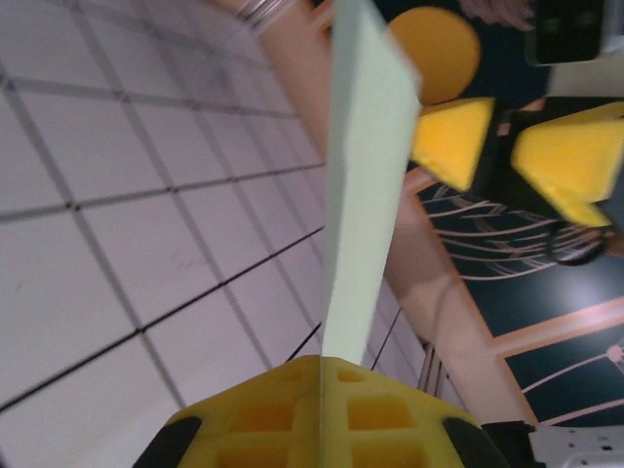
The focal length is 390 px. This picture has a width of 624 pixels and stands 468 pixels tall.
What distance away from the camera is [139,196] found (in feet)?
1.067

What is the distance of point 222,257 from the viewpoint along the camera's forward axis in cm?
37.6

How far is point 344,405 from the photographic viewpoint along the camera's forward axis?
0.069m

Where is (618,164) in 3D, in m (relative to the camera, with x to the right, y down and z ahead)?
(0.122, -0.028, 0.151)

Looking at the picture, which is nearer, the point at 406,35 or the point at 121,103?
the point at 121,103

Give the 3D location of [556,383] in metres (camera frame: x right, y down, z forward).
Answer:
(0.444, 0.266, 0.690)

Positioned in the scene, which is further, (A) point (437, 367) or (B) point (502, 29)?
(A) point (437, 367)

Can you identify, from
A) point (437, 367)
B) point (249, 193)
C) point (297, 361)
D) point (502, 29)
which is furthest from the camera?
point (437, 367)

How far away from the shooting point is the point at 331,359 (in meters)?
0.088

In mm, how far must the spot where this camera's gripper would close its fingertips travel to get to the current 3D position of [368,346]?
472

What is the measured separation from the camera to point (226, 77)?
54.9 cm

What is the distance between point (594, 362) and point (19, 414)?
79.9 centimetres

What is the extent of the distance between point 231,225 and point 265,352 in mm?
136

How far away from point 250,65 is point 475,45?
37.7 cm

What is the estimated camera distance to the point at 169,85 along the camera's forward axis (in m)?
0.429

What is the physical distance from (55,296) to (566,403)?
0.813 meters

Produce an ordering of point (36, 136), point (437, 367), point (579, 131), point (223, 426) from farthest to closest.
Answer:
point (437, 367) → point (36, 136) → point (579, 131) → point (223, 426)

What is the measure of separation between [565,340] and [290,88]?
685mm

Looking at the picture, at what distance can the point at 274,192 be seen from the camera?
0.518 m

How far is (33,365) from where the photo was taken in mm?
211

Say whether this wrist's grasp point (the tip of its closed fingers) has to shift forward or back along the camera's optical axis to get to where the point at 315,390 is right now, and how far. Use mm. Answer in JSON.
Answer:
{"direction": "back", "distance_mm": 20}

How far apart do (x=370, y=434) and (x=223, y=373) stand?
0.920 ft

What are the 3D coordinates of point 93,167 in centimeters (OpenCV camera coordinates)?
(-17.0, -5.4, 30.0)

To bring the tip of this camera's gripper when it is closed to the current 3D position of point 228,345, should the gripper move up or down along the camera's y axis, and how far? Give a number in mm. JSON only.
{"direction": "down", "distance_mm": 61}

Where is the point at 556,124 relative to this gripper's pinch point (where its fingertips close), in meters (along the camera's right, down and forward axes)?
(0.099, -0.080, 0.063)

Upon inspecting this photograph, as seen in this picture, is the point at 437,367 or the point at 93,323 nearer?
the point at 93,323

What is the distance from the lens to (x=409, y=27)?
2.195 ft
